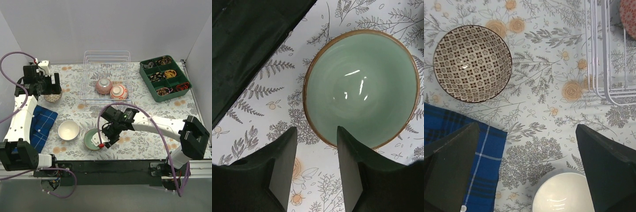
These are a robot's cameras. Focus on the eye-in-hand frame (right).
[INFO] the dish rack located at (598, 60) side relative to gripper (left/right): Right
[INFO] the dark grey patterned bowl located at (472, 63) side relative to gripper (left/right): Left
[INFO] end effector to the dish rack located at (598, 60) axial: 21.7 cm
